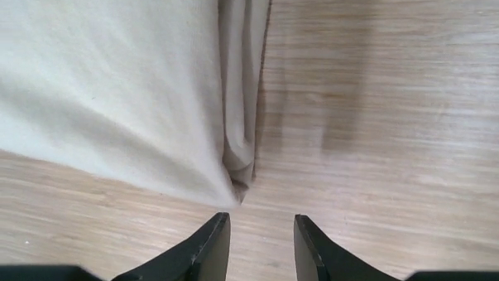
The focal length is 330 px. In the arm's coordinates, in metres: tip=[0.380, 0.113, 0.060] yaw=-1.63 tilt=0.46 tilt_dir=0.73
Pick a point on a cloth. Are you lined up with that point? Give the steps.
Cloth: at (129, 79)
Spot straight below the gripper: (287, 171)
Offset right in the image ≈ -0.070 m
Offset up in the image ≈ 0.053 m
Image right, in the arm's axes = (cos(yaw), sin(yaw)) = (cos(-1.63), sin(-1.63)) = (-0.059, -0.998)
Image up, in the arm's axes = (-sin(yaw), cos(yaw)) = (0.998, -0.059)
Move = offset right * image right + offset up * image up = -0.070 * (-0.059, -0.998) + 0.053 * (0.998, -0.059) = (0.057, 0.067) m
Goal = tip + move = (0.380, 0.113) + (0.057, 0.067) = (0.437, 0.180) m
Length of the move = sqrt(0.057^2 + 0.067^2) = 0.088 m
Lined up (within 0.02 m)? 0.088 >= 0.02, so no
